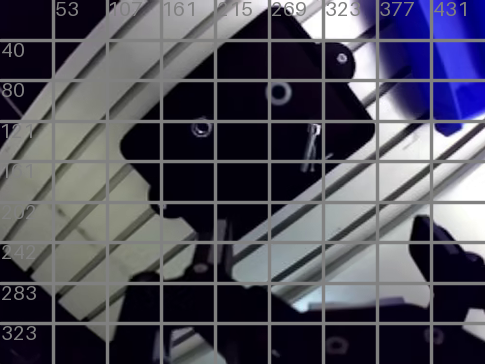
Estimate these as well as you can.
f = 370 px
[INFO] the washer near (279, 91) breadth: 2.3 cm
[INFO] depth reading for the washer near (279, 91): 32.6 cm
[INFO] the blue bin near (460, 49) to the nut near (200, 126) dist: 26.6 cm
